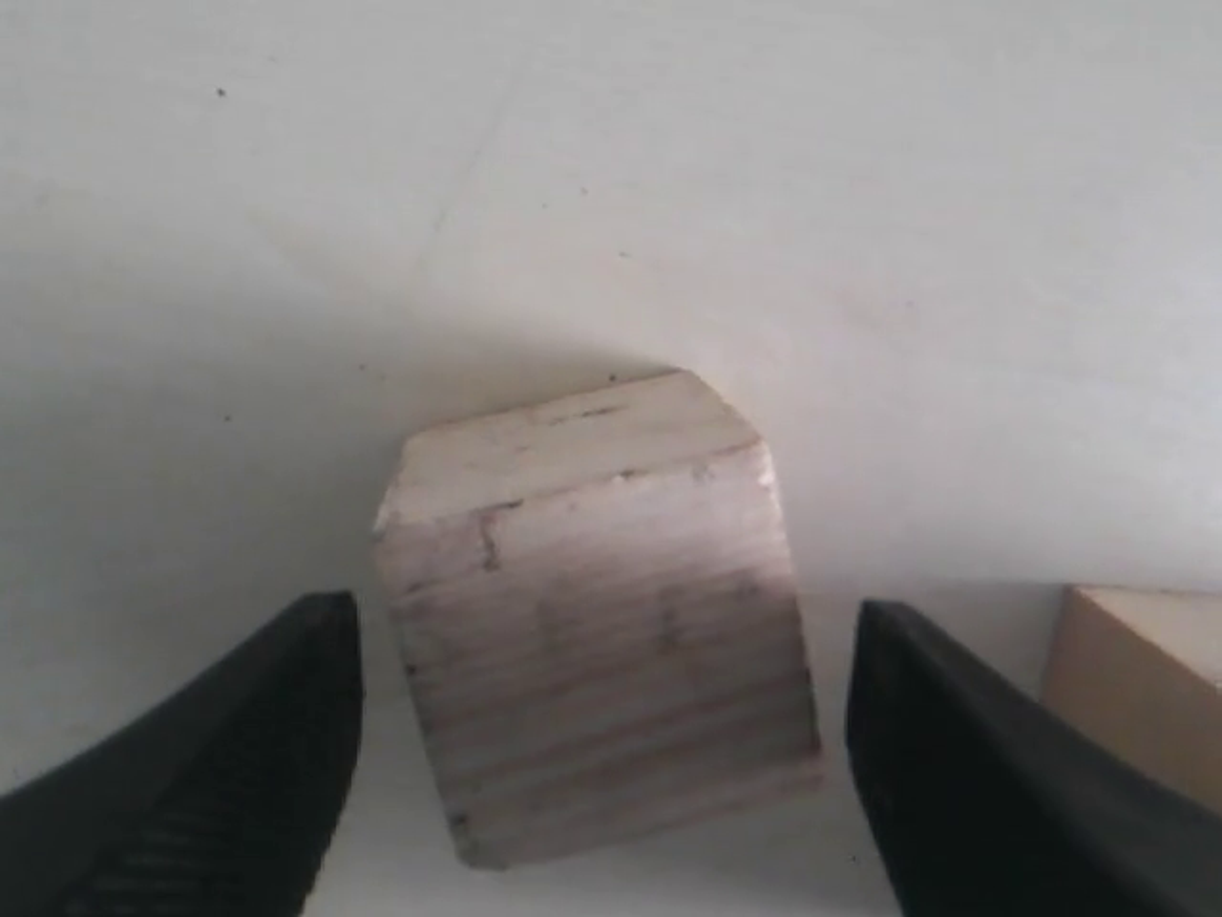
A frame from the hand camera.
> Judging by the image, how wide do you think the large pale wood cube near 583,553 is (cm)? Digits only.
5.0
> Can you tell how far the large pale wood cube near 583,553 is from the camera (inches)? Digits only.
4.6
